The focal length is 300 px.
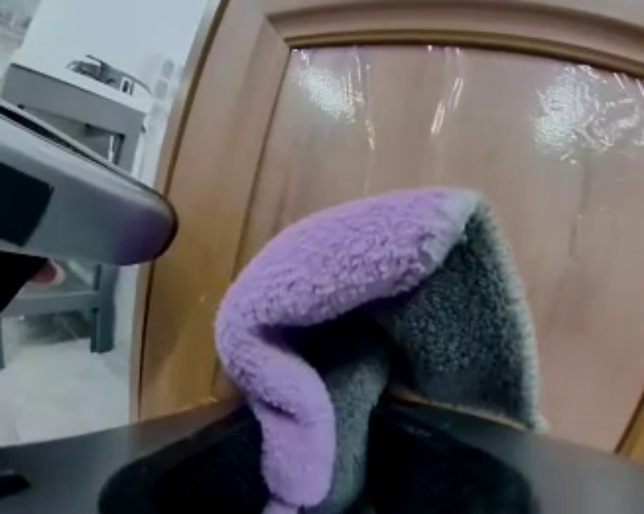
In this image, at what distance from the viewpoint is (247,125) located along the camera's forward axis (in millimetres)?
128

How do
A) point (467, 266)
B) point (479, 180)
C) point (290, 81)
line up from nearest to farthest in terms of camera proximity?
point (467, 266) < point (479, 180) < point (290, 81)

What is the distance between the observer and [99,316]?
0.78 metres

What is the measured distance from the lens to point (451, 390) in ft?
0.28

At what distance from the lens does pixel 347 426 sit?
0.08 meters

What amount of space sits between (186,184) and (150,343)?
9.3 centimetres

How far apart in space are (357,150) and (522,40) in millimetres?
75

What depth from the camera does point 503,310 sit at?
7.0 centimetres

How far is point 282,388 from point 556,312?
8.7 cm

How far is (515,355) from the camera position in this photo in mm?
71

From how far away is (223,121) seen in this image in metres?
0.13

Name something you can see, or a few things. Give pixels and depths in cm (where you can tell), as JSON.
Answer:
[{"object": "cloth", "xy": [365, 314]}, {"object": "glossy door panel", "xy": [562, 213], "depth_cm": 8.0}]

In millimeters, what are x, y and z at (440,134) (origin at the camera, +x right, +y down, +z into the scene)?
(42, -43, 97)

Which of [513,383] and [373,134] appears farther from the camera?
[373,134]

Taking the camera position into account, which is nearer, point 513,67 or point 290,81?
point 513,67

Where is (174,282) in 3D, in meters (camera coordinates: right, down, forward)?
(-0.077, 0.014, 0.147)

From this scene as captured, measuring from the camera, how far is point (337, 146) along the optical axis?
0.373ft

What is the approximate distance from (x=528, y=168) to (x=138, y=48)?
4.13 m
